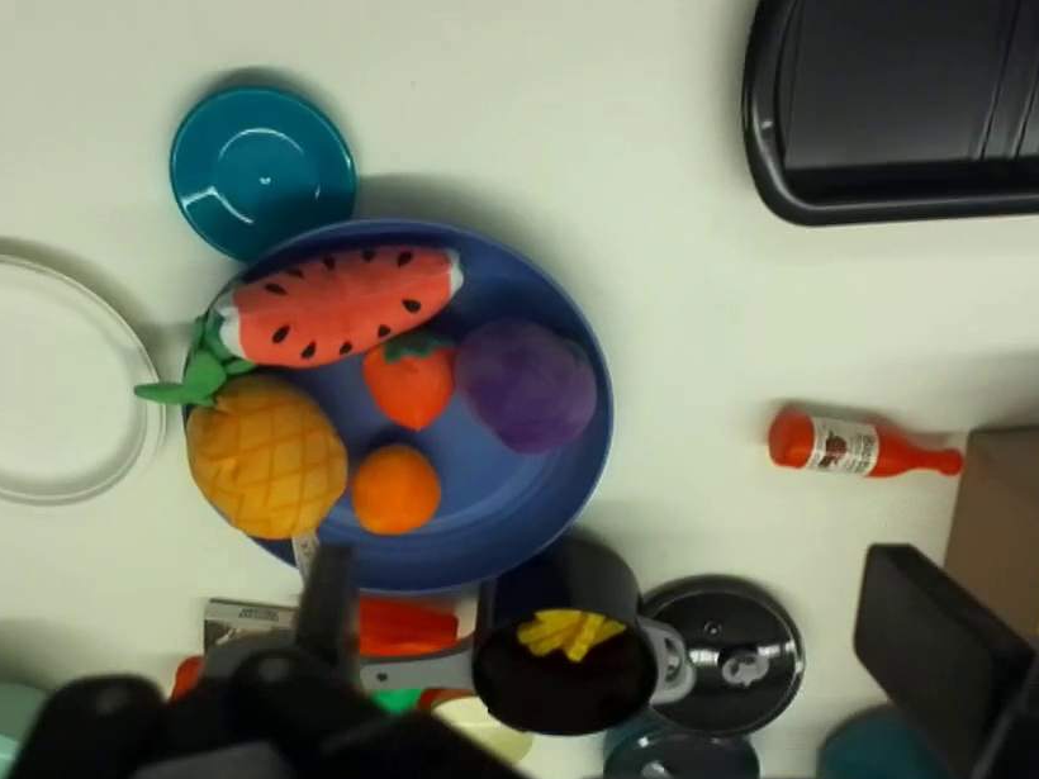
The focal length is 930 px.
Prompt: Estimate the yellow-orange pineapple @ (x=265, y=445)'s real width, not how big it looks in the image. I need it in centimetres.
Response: 7.9 centimetres

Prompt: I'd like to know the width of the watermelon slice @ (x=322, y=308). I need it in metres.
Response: 0.055 metres

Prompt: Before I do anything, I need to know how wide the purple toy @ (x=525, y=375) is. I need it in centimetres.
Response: 7.9 centimetres

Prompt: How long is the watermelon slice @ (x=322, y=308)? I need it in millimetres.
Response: 131 millimetres

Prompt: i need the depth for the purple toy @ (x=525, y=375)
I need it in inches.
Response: 19.0 inches

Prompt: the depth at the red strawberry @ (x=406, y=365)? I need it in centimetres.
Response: 50.3 centimetres

